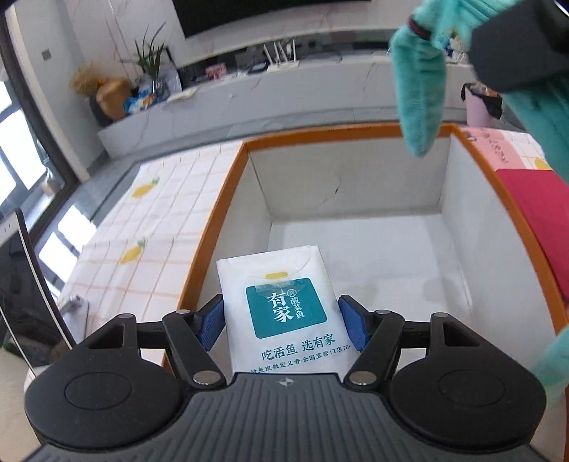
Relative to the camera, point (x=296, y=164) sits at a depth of 25.3cm.
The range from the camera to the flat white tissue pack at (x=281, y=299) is 12.5cm.
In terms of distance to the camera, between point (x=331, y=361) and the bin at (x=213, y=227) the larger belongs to the bin at (x=213, y=227).
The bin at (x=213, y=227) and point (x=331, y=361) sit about 12.3cm from each other.
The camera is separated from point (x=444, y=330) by 8.1cm.
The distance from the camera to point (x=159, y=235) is 34.9cm.
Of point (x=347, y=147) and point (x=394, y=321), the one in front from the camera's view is point (x=394, y=321).
